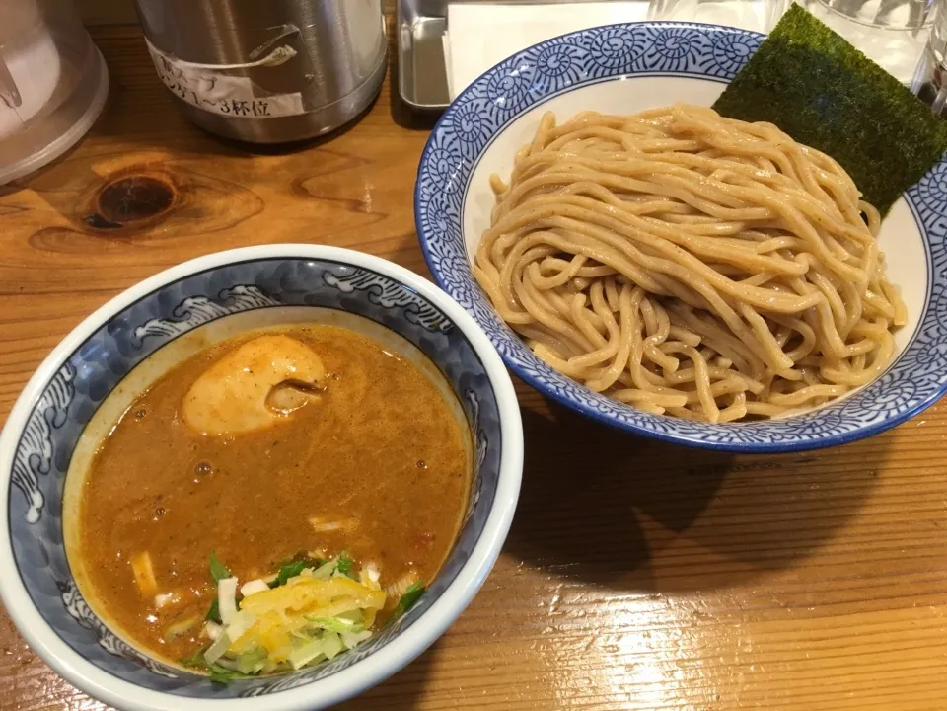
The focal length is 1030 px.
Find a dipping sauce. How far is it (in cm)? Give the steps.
Location: (269, 476)
Edge pixels: (80, 544), (456, 411)
Size in the image = √((456 - 80)² + (544 - 411)²) = 399 px
Real size ≈ 11.9 cm
Depth = focal length · real size / size in the image = 1030 · 11.9 / 399 = 30.7 cm
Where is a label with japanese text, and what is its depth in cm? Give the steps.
Location: (221, 90)
Edge pixels: (156, 68), (304, 112)
Size in the image = √((304 - 156)² + (112 - 68)²) = 154 px
Real size ≈ 6.9 cm
Depth = focal length · real size / size in the image = 1030 · 6.9 / 154 = 46.1 cm
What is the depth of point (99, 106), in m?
0.509
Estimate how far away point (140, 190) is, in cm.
48.0
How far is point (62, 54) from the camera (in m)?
0.490
